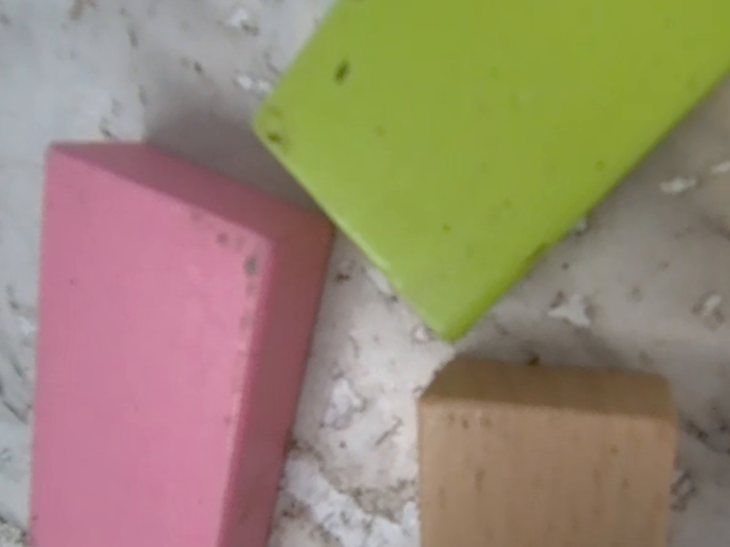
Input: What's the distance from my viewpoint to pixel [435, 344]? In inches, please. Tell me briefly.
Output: About 3.3 in.
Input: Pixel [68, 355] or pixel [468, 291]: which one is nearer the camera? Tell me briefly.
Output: The closer one is pixel [468, 291].
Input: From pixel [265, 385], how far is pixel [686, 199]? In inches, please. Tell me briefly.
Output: 2.1 in
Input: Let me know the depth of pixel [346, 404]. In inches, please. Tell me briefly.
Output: Approximately 3.6 in.
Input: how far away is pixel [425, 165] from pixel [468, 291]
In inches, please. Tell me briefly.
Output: My estimate is 0.5 in.
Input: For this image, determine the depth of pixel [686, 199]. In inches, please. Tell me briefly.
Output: Somewhere near 2.7 in.
